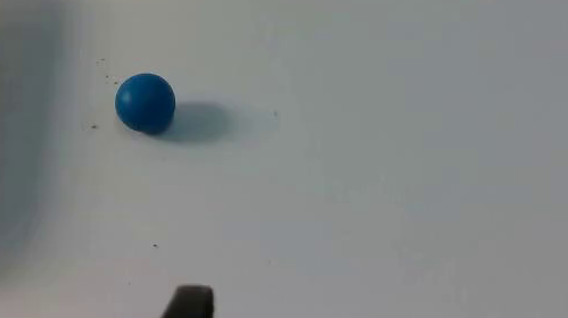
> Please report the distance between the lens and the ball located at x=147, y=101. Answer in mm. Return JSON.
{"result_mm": 457}
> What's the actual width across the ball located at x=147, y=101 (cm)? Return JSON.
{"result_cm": 4.0}
